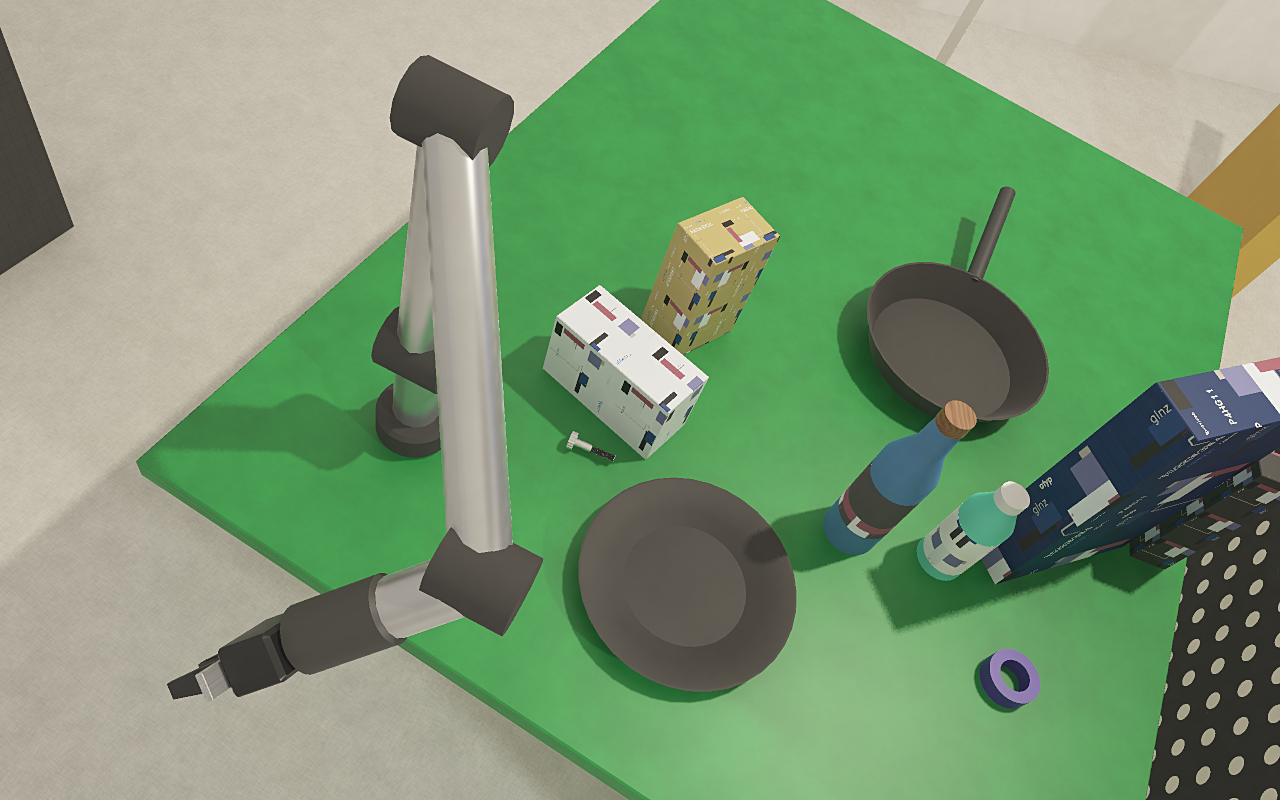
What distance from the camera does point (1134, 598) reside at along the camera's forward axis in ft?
3.380

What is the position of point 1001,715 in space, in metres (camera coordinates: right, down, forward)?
(0.357, 0.311, 0.913)

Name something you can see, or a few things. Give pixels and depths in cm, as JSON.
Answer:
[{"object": "pan", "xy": [957, 335], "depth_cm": 118.8}]

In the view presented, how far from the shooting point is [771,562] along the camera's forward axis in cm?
92.8

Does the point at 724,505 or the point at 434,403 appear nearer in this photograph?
the point at 434,403

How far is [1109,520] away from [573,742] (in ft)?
1.829

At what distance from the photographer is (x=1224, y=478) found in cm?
92.0

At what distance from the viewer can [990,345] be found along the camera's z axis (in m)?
1.193

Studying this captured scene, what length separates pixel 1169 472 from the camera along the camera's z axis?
0.813m

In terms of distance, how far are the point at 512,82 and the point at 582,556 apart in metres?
1.888

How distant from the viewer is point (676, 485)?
0.947 m

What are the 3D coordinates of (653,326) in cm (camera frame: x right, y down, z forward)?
(1.5, -8.4, 105.9)

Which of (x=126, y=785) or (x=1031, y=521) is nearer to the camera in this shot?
(x=1031, y=521)

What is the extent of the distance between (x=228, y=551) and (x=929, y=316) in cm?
121.9

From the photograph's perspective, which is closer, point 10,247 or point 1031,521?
point 1031,521

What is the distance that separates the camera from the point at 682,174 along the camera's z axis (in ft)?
4.063

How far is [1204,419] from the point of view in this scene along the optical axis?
0.767 meters

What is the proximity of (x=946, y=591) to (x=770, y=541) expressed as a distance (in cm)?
20.4
